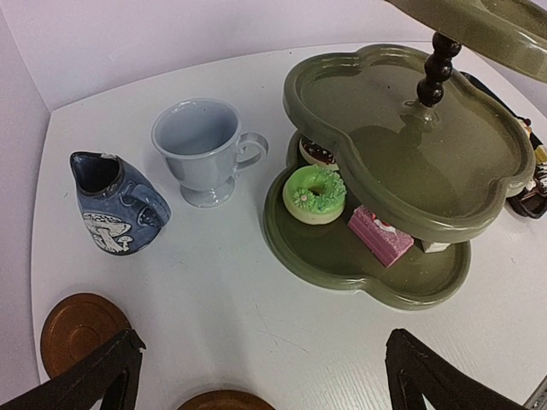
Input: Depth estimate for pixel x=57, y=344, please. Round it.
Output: 0.22 m
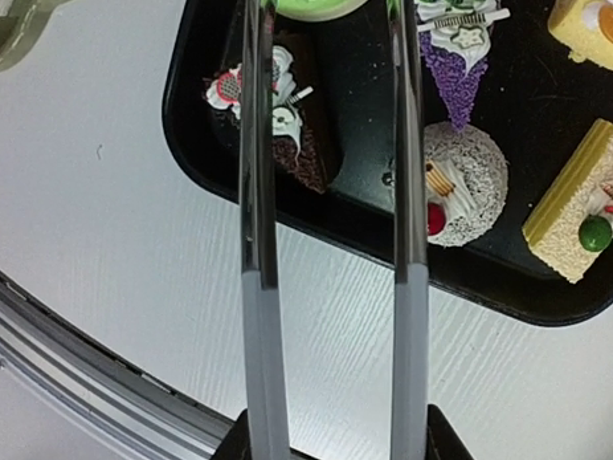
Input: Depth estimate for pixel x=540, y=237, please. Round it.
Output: 0.17 m
